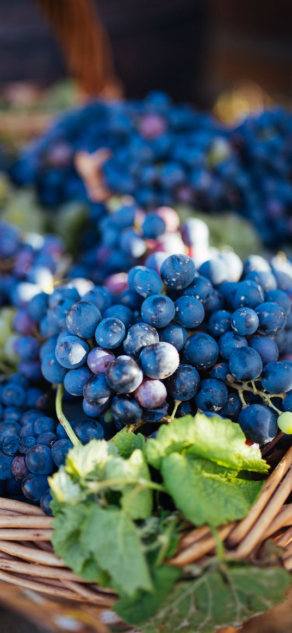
(1) Find the distance between the grape at column 258, row 423 and the camera.
A. 39.8 cm
B. 22.0 cm
C. 129.5 cm
D. 71.8 cm
Solution: B
(2) depth of the grape stem at column 63, row 417
A. 10.4 cm
B. 15.6 cm
C. 23.3 cm
D. 34.8 cm
Solution: C
(3) Is the green leaf at column 205, row 442 more than 47 cm from where the picture was taken?
A. Yes
B. No
Solution: B
(4) I want to know how far the point at column 81, row 320 is from the camera.
A. 23.0 cm
B. 36.5 cm
C. 57.9 cm
Solution: A
